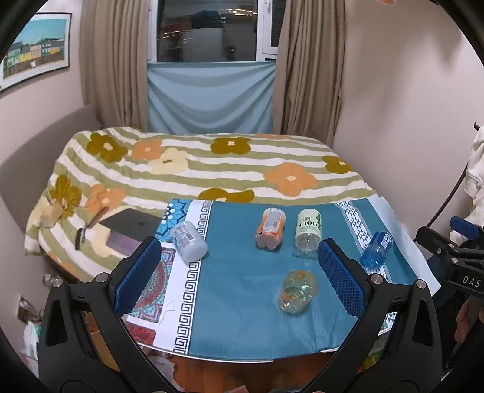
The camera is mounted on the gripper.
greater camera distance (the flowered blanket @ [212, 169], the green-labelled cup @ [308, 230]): flowered blanket
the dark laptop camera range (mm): 574
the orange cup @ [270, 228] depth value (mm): 380
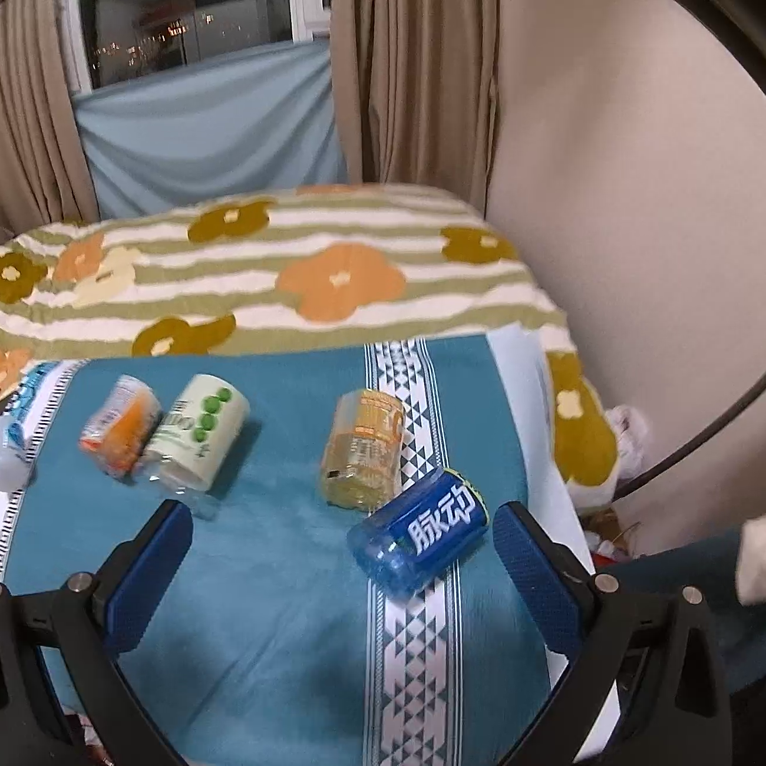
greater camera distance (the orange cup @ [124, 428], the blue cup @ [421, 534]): orange cup
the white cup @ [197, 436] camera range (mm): 265
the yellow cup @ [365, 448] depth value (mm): 256
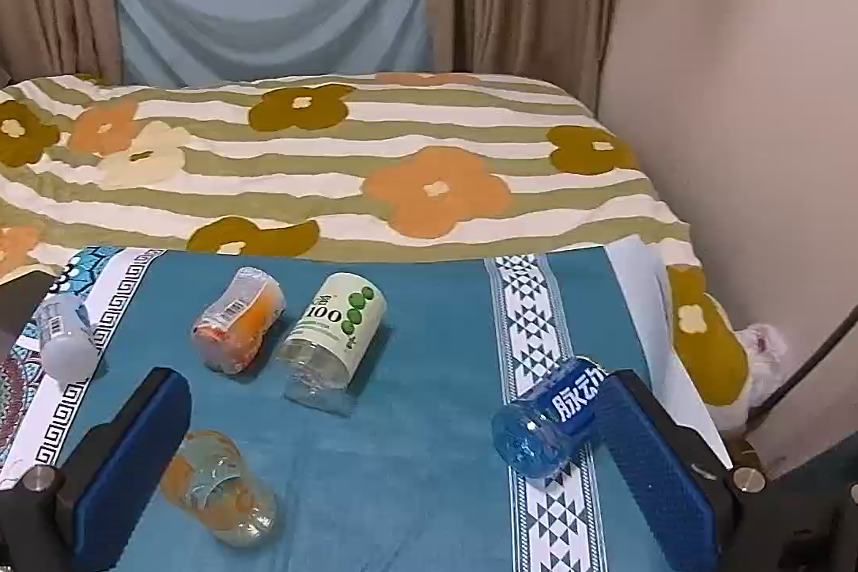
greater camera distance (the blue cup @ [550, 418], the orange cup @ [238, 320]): orange cup
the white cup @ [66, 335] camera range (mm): 369
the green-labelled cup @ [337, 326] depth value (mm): 379
